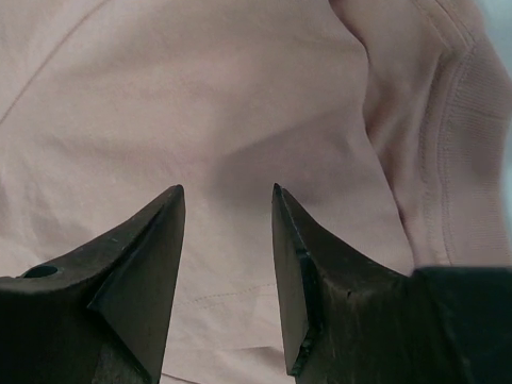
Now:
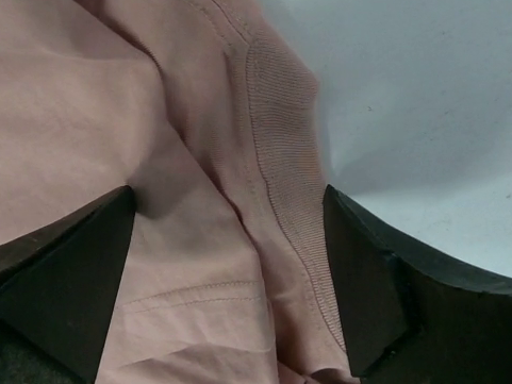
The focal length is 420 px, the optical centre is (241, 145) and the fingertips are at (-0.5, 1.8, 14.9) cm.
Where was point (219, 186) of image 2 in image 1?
[392, 184]
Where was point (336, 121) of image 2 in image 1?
out of view
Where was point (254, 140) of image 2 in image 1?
[439, 143]
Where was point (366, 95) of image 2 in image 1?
out of view
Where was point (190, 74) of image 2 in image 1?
[398, 73]
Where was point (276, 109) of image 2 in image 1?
[470, 115]
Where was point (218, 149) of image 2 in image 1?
[402, 148]
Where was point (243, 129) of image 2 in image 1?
[430, 131]
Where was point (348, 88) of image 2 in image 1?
out of view
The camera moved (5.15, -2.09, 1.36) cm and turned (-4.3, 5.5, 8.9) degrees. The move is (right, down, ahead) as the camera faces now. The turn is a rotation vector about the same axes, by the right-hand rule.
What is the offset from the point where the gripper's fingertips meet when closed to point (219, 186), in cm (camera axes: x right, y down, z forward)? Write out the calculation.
Same point in image 1: (392, 184)
Lens distortion: small
Corrected for the turn = (392, 184) rotated by (4.3, -5.5, -8.9) degrees = (349, 132)
Parallax in x = 349 − 219 = 130 px
Pixels from centre = 349 − 241 = 108 px
Depth = (focal length × move right − pixels from centre × move ahead) ÷ parallax = (420 × 5.15 − 108 × 1.36) ÷ 130 = (2163 − 146.88) ÷ 130 = 2016.12 ÷ 130 = 15.5 cm
Right of the camera = (x − centre x) × depth ÷ focal length = (219 − 241) × 15.5 ÷ 420 = -0.8 cm
Down from the camera = (y − centre y) × depth ÷ focal length = (186 − 145) × 15.5 ÷ 420 = 1.5 cm
From the fingertips = (right, down, depth) − fingertips = (-0.8, 1.5, 15.5) − (-0.5, 1.8, 14.9) = (-0.3, -0.3, 0.6) cm
Would closing now pinch that exact spot? maybe
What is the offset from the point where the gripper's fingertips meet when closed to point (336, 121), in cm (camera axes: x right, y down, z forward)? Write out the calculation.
Same point in image 1: out of view, so can't triangulate
Estimated depth ≈ 14.2 cm
Right of the camera = (x − centre x) × depth ÷ focal length = (336 − 241) × 14.2 ÷ 420 = 3.2 cm
Down from the camera = (y − centre y) × depth ÷ focal length = (121 − 145) × 14.2 ÷ 420 = -0.8 cm
From the fingertips = (right, down, depth) − fingertips = (3.2, -0.8, 14.2) − (-0.5, 1.8, 14.9) = (3.7, -2.6, -0.7) cm
Would closing now pinch that exact spot? no
